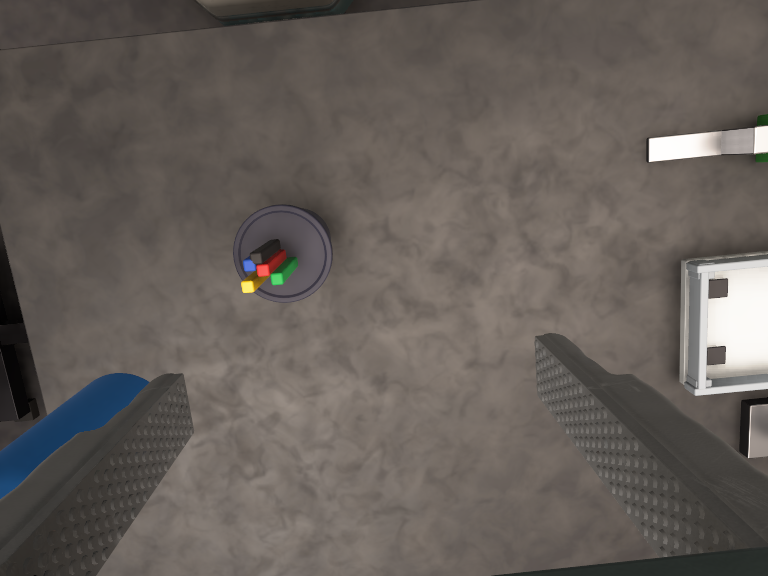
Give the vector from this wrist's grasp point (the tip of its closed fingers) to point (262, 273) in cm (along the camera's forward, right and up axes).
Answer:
(23.1, -8.8, 4.7)

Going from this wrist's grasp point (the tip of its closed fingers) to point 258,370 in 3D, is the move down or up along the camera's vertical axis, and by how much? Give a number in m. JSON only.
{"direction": "down", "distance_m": 0.062}

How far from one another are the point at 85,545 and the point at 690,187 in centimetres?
65.8

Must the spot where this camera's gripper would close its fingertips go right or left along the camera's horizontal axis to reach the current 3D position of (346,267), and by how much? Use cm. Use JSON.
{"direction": "left", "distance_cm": 3.5}

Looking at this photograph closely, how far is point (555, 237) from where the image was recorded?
2.044 ft

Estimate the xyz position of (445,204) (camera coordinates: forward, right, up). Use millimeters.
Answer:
(614, 69, 93)

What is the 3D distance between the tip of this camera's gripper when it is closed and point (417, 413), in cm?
47.8

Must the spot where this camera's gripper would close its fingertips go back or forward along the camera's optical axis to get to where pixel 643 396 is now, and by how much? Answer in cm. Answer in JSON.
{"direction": "back", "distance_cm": 6.3}

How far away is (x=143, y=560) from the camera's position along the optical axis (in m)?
0.71

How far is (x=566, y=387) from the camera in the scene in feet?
0.56

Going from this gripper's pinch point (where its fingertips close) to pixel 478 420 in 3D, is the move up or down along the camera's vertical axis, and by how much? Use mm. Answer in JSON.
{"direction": "down", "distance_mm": 125}

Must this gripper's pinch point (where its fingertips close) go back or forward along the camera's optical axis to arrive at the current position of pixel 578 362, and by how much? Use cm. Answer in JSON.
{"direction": "back", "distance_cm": 3.5}

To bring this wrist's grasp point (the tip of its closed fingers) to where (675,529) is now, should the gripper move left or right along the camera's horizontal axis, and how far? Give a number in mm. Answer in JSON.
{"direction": "right", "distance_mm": 66}

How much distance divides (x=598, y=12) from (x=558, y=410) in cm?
53.7

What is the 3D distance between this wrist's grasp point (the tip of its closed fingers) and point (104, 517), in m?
0.09

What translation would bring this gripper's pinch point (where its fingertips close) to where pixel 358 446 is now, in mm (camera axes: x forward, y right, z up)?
(470, -23, -158)

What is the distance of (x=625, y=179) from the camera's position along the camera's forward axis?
2.002 feet

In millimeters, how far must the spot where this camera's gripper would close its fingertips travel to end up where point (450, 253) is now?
436

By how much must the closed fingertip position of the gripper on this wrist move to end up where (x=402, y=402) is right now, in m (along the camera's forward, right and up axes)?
(0.458, 0.030, -0.102)

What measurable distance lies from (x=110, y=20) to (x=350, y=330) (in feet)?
3.51
